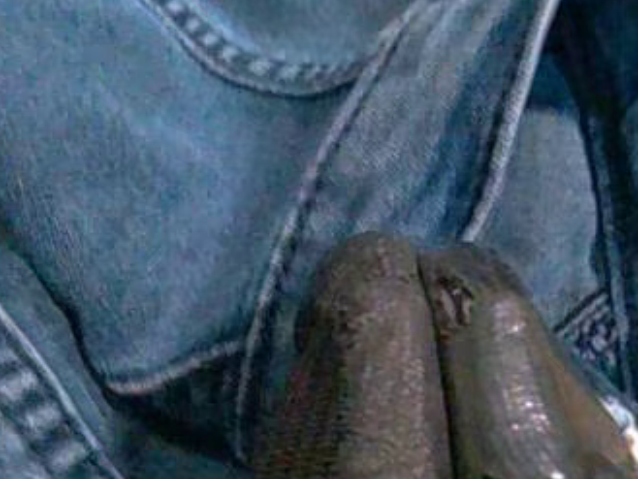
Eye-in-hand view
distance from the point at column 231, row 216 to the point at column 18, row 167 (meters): 0.031
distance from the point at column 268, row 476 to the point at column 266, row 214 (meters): 0.062
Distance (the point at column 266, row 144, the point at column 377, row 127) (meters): 0.024
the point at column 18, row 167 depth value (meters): 0.115
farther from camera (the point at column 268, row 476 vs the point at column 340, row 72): point at column 340, row 72
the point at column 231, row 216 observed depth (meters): 0.121
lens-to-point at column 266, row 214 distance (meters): 0.119
